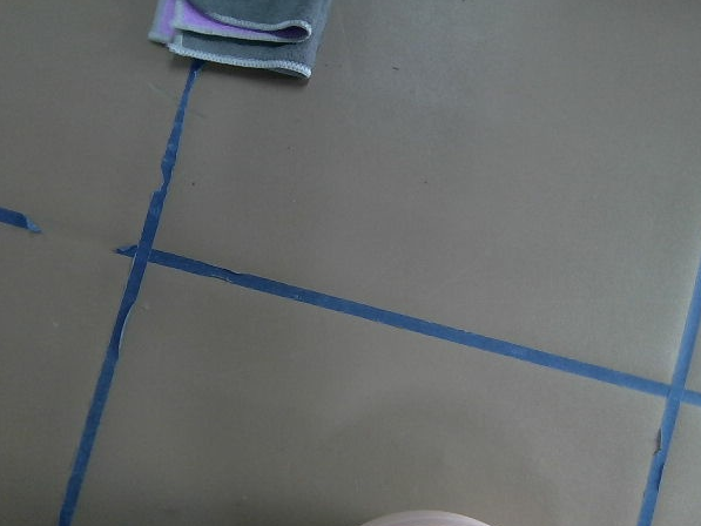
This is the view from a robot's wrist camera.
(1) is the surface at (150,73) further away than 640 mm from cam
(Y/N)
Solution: N
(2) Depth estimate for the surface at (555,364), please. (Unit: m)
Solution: 0.399 m
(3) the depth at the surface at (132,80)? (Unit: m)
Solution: 0.396 m
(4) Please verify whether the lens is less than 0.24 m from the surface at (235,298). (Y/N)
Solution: N
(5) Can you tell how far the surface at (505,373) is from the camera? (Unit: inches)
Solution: 15.7 in
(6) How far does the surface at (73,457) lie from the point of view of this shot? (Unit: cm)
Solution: 38.8 cm
